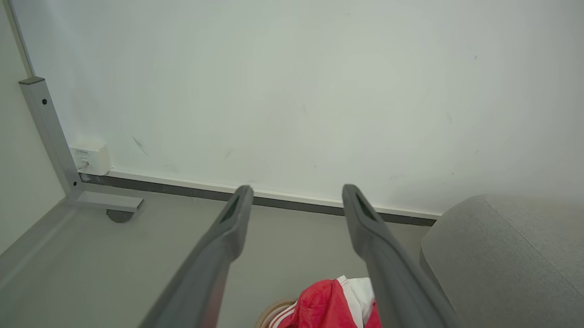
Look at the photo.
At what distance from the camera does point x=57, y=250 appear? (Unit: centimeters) 53.6 centimetres
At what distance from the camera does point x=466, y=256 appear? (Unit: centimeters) 50.3 centimetres
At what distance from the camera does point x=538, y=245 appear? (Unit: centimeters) 40.1 centimetres
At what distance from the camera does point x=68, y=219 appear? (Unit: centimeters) 61.2 centimetres
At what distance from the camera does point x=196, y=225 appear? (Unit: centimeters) 69.5 centimetres
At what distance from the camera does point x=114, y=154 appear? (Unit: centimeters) 69.3 centimetres
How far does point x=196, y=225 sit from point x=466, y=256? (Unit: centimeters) 72.9 centimetres
